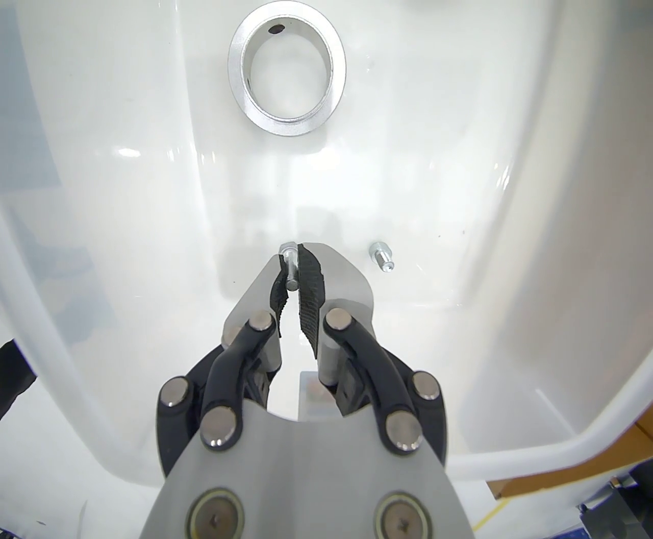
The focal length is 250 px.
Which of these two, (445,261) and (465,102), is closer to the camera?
(465,102)

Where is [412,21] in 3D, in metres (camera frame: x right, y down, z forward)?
(0.044, -0.106, 0.102)

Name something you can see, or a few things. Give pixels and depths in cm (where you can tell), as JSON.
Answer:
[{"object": "small silver bolt", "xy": [290, 268]}, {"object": "tray", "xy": [510, 255], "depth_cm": 15.3}, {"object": "silver metal ring", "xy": [286, 68]}]

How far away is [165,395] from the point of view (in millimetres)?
69

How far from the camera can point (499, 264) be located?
6.12 inches

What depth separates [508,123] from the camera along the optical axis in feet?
0.392

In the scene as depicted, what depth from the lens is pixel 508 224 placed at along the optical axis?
14.4 centimetres

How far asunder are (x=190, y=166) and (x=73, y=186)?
0.219 ft

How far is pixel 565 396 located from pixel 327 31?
0.188 m

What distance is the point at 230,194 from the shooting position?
5.37 inches

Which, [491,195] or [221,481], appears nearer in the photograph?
[221,481]

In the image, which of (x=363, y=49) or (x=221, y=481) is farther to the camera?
(x=363, y=49)

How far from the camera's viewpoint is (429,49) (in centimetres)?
10.6

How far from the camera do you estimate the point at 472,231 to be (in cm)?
14.6

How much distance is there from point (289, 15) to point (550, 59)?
0.127m

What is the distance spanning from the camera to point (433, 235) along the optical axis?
0.484ft

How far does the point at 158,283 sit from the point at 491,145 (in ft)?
0.700

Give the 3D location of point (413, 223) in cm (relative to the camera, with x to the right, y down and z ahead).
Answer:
(5.9, -2.2, 14.4)
